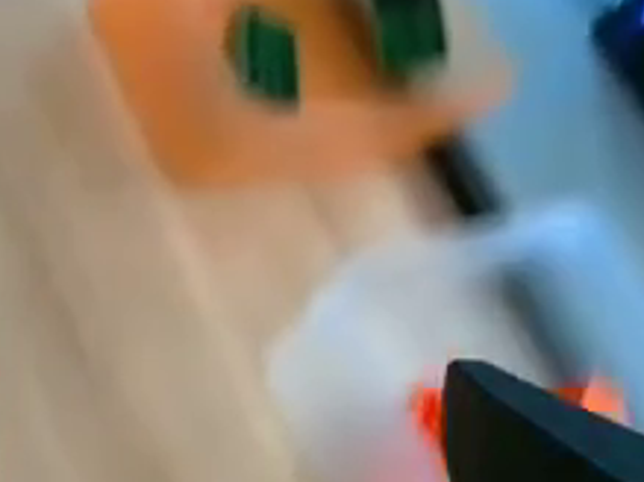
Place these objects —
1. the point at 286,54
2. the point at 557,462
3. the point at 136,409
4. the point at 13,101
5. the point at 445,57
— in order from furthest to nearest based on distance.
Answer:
the point at 445,57, the point at 286,54, the point at 13,101, the point at 136,409, the point at 557,462

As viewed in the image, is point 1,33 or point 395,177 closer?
point 1,33

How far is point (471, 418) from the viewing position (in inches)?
4.01

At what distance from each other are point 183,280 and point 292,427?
0.242 ft

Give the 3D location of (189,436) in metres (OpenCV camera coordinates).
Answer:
(-0.050, 0.073, 0.353)

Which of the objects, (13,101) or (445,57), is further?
(445,57)

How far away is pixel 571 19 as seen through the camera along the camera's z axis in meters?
2.93

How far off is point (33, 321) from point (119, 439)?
52 millimetres

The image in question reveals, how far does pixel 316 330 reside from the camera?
42.2 centimetres

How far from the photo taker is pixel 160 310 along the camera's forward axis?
374 millimetres

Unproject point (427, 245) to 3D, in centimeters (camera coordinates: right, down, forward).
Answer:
(5.1, 0.2, 50.4)

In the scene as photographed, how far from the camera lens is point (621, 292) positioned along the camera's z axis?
47.7 cm

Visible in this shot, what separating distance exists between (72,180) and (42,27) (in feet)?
0.27

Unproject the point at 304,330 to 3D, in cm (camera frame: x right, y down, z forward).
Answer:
(-0.9, 3.9, 41.9)

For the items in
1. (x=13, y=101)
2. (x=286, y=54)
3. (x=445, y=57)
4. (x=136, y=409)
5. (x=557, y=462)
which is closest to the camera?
(x=557, y=462)

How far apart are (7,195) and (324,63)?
0.738ft

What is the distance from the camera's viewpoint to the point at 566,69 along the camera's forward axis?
2.73 m

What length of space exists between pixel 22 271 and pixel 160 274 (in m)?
0.06

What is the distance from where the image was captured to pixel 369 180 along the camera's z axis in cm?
50.2

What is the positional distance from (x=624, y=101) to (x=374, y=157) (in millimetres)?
2497

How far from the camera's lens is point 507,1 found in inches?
107.97

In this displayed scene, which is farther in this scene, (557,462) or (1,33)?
(1,33)

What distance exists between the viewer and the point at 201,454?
1.160 ft
